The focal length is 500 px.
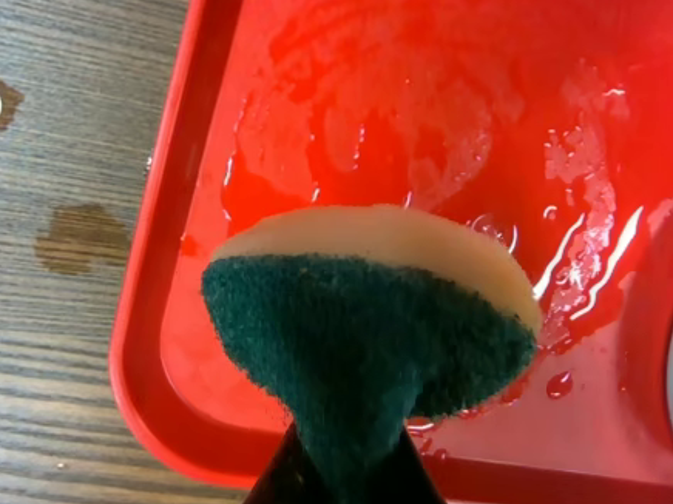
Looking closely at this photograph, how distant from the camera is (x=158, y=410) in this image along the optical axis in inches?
6.97

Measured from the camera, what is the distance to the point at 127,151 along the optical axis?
167 millimetres

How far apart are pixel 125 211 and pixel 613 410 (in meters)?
0.227

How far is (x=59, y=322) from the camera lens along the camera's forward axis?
0.566 feet

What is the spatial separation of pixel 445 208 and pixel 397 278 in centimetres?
12.6

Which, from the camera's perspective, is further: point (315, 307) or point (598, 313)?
point (598, 313)

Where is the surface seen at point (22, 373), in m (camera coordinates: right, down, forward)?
(-0.107, 0.042, 0.173)

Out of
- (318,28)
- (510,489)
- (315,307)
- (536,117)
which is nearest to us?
(315,307)

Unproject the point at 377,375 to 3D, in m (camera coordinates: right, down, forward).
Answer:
(0.006, 0.018, 0.072)

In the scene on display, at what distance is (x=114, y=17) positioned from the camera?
0.524 feet

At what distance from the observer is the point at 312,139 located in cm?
17.8

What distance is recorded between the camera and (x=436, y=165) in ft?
0.620

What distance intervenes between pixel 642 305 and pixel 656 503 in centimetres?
10.0

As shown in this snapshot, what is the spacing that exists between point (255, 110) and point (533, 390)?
0.165 metres

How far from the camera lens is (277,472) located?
68 mm

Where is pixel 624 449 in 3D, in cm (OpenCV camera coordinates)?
(13.9, 9.5, 23.5)

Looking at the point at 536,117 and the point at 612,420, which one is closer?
the point at 536,117

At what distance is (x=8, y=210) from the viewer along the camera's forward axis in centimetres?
16.3

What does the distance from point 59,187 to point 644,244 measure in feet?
0.762

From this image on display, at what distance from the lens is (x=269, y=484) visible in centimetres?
6.5

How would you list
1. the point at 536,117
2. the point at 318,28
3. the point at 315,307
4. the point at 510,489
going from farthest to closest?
1. the point at 510,489
2. the point at 536,117
3. the point at 318,28
4. the point at 315,307

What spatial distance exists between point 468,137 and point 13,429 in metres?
0.194

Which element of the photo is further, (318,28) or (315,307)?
(318,28)
